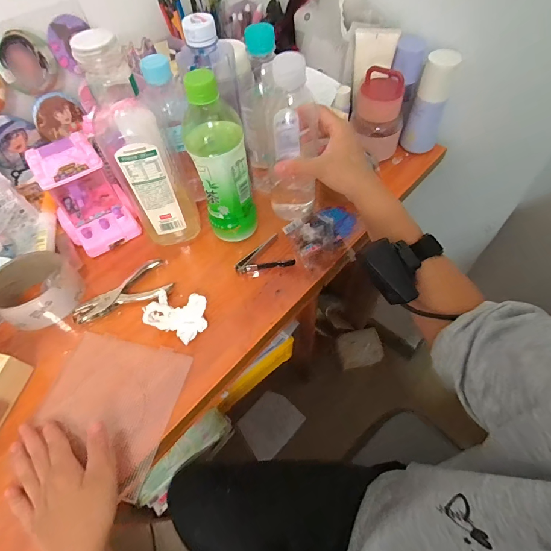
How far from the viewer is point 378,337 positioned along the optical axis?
1.03 metres

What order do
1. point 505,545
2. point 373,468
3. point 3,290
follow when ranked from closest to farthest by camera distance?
point 505,545, point 3,290, point 373,468

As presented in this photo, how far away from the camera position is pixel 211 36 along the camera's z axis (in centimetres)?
34.6

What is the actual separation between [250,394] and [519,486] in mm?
879

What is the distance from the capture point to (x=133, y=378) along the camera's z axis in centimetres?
37.6

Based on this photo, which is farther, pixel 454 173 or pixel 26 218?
pixel 454 173

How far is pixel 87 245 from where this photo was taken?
1.521 ft

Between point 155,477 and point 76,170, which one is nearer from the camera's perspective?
point 76,170

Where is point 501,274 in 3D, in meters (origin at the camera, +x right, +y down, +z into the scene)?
(0.467, -0.002, 0.701)

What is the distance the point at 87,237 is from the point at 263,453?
0.79m

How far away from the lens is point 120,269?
0.48 metres

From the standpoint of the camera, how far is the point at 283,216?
1.653ft

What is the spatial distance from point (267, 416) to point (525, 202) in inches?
32.76

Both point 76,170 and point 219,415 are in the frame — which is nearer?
point 76,170

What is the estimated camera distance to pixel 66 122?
0.51 meters

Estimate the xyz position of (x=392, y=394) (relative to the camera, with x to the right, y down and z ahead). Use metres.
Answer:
(0.337, 0.344, 0.981)

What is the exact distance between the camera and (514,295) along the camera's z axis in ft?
2.31

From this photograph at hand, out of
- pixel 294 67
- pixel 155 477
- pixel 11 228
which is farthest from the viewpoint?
pixel 155 477

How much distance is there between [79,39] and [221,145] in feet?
0.52

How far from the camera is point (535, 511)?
0.662 feet

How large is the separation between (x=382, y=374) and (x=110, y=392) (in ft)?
2.69

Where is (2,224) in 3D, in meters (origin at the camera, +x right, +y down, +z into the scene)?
(-0.353, -0.066, 0.439)

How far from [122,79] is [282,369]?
876 mm
